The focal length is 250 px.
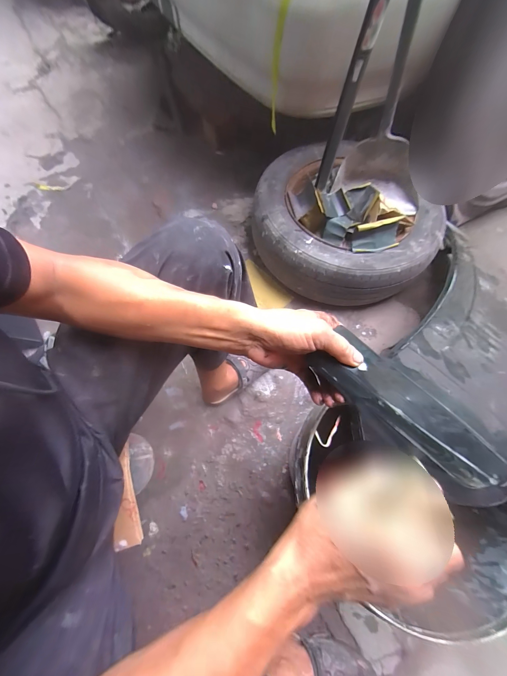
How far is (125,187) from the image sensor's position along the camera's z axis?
1039 mm

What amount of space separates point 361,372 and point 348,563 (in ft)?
0.55

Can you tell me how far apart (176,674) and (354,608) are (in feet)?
1.95

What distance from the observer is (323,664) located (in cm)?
50.3

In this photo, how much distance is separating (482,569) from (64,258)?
2.205 ft

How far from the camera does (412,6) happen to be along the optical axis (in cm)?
48.7

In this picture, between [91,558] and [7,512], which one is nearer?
[7,512]

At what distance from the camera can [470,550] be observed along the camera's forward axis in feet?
1.25

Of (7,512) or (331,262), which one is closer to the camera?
(7,512)

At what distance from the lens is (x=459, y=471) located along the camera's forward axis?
0.27 meters

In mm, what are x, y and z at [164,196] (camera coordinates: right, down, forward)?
(-351, -556, 995)

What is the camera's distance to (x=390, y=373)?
0.29 metres

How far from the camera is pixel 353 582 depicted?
0.20m

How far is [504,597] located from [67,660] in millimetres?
511

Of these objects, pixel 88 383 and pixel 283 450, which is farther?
pixel 283 450

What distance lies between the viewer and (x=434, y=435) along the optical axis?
27.0 cm

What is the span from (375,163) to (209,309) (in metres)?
0.88

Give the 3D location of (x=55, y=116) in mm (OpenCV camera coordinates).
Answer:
(-1006, -1125, 1286)

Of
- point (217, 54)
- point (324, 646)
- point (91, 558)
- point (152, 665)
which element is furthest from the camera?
point (217, 54)

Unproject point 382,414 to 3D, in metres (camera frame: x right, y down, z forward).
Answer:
(0.139, 0.082, 0.272)

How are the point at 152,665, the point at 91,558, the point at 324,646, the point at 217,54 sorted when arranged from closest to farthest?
the point at 152,665
the point at 91,558
the point at 324,646
the point at 217,54

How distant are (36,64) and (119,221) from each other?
1354 mm

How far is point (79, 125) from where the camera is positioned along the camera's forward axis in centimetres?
122.9
